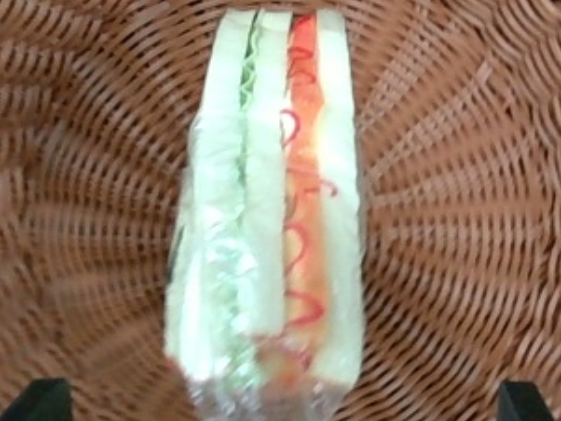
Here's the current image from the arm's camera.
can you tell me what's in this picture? a sandwich in clear plastic wrap, with green and orange-red fillings, is lying in a brown woven basket.
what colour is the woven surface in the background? reddish brown
hey which is further back, the spot at pixel (327, 267) or the spot at pixel (558, 190) The spot at pixel (558, 190), I'd say.
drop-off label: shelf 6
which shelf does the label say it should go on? it should go on shelf 6.
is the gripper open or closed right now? it's open, with its two dark fingertips far apart.
Of the two, the basket @ (526, 170) and the sandwich @ (269, 217), which one is farther back? That's the basket.
